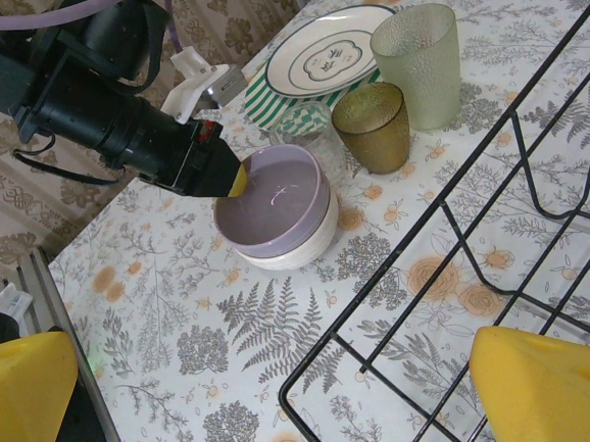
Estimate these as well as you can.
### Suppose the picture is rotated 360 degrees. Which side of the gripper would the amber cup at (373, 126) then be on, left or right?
Right

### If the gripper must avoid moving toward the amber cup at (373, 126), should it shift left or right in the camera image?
Left

